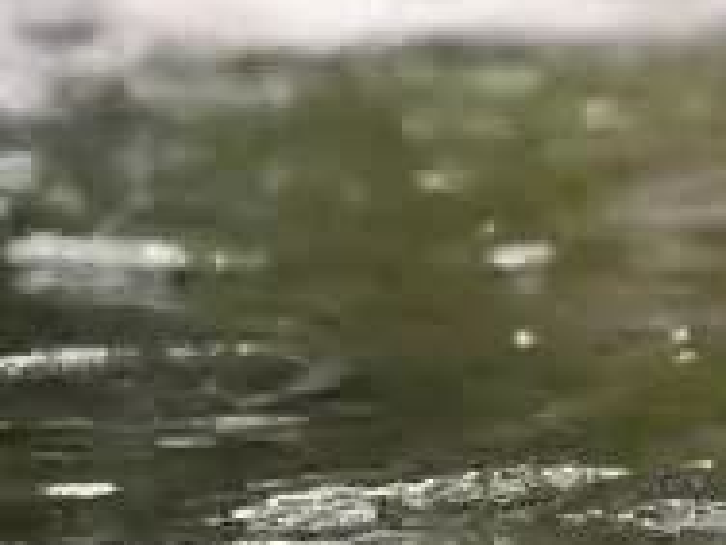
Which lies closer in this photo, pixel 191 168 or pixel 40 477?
pixel 40 477

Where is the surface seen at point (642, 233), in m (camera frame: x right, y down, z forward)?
(0.57, -0.08, 6.27)

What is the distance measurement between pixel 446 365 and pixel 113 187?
7.53 feet

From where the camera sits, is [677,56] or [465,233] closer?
[465,233]

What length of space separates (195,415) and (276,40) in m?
6.24

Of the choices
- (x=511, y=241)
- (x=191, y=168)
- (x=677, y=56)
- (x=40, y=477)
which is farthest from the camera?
(x=677, y=56)

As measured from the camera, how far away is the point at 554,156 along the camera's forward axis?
296 inches

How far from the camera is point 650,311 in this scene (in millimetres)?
5324

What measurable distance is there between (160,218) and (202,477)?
2469mm

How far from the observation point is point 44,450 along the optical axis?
427 cm

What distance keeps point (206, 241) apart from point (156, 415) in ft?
5.60

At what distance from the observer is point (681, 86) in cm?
900

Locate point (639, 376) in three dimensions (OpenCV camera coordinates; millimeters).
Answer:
(426, 161, 4732)

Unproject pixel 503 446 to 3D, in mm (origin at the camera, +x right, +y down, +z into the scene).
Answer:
(193, 238, 4217)

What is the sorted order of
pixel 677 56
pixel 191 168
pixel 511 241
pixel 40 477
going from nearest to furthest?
pixel 40 477 < pixel 511 241 < pixel 191 168 < pixel 677 56

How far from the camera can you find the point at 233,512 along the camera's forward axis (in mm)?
3876

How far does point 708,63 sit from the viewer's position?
960 centimetres

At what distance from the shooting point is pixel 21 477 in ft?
13.5

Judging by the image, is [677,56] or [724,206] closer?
[724,206]

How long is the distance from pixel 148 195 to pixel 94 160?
65 centimetres

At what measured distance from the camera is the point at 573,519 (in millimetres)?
3785

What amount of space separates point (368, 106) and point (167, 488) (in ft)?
15.3

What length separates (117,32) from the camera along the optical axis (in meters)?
10.9
